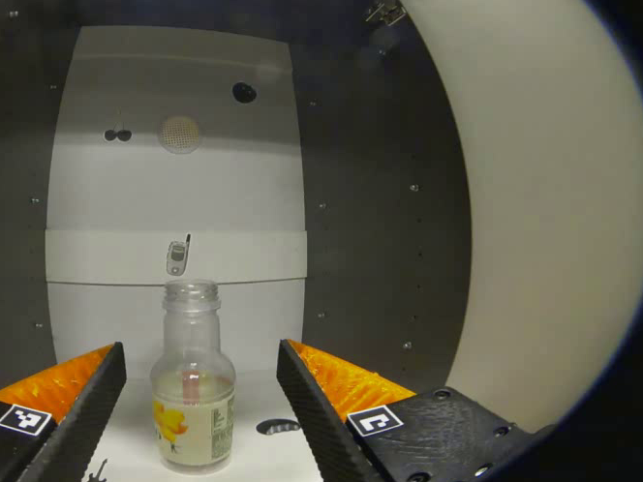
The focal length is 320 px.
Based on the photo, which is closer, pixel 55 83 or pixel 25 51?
pixel 25 51

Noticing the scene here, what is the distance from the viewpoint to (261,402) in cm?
33.3

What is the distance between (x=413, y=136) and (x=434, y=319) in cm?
16.7

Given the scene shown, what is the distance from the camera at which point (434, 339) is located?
23.3 cm

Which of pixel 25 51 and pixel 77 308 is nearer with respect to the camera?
pixel 25 51

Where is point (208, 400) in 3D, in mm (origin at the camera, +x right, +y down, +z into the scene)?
(-61, 119, 167)

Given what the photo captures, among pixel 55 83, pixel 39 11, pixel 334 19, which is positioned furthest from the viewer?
pixel 334 19

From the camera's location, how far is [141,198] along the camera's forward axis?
31.7 centimetres

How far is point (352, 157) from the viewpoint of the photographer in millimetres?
329

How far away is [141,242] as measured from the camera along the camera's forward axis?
0.32 metres

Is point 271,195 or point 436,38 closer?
point 436,38

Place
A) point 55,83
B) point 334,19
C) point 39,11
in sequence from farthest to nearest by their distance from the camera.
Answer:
1. point 334,19
2. point 55,83
3. point 39,11

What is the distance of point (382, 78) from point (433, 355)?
0.28m

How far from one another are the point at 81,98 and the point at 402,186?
0.40 m

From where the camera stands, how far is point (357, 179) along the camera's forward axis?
325mm

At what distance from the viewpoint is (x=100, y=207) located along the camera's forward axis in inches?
11.44

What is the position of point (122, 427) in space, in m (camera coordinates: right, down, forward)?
(-0.172, 0.229, 0.216)

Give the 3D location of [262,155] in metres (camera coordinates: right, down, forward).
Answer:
(-0.075, -0.131, 0.398)

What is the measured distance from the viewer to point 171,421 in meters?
0.16

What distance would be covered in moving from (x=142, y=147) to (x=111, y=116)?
0.07 m

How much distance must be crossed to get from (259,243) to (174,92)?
0.850 ft

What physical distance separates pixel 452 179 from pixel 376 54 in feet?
0.54

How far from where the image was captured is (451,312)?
22.0 cm
